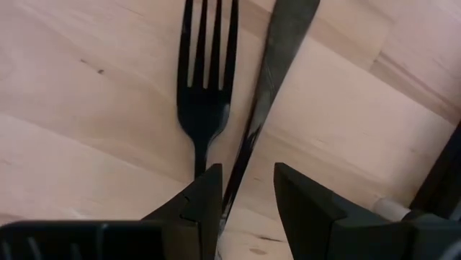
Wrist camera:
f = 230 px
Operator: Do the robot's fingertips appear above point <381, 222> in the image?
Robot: yes
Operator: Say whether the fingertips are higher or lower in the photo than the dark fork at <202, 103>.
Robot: lower
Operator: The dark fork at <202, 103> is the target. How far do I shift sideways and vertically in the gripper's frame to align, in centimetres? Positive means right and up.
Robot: -2.2, 3.0
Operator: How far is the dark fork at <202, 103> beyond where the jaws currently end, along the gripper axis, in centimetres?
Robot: 1.0
